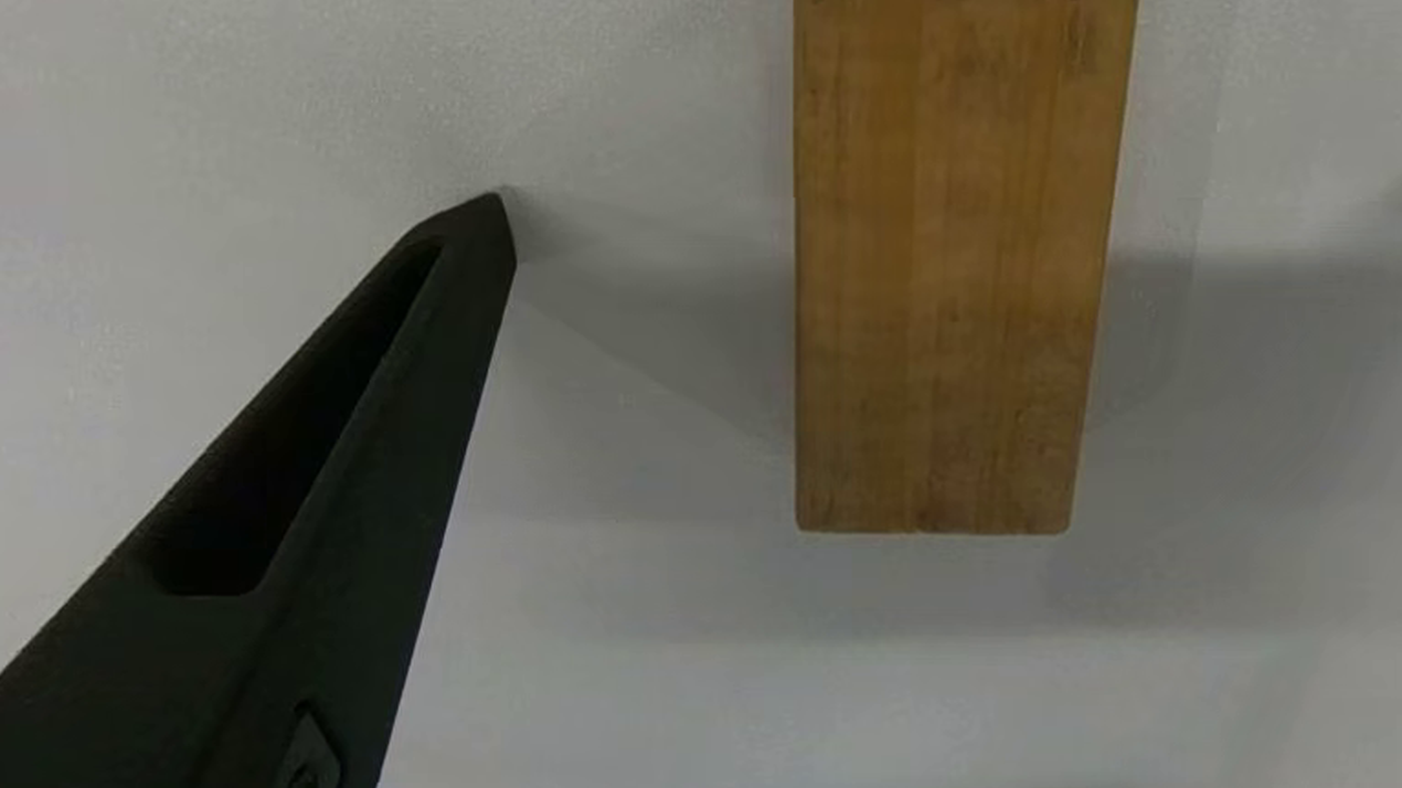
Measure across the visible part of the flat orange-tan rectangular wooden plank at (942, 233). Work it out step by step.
Real size ~ 3.6 cm
Endpoints: (795, 231), (1108, 236)
Size in the image = sqrt((1108 - 795)**2 + (236 - 231)**2) = 313 px
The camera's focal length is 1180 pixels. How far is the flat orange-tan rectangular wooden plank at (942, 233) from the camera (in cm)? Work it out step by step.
Distance = focal length * real size / size in the image = 1180 * 3.6 / 313 = 13.6 cm
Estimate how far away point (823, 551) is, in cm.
18.2
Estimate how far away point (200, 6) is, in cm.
14.2
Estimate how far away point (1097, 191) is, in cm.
13.3
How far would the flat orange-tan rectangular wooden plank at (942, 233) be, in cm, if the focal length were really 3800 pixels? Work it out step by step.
Distance = focal length * real size / size in the image = 3800 * 3.6 / 313 = 43.7 cm
